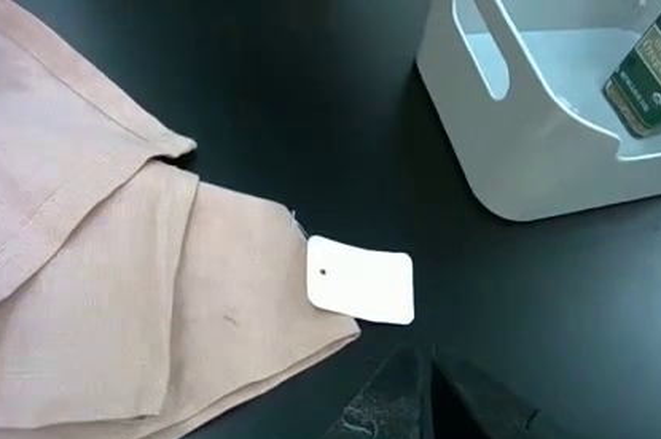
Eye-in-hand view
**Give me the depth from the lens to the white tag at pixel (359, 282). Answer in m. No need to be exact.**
0.22 m.

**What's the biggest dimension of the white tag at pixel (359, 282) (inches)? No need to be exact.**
2 in.

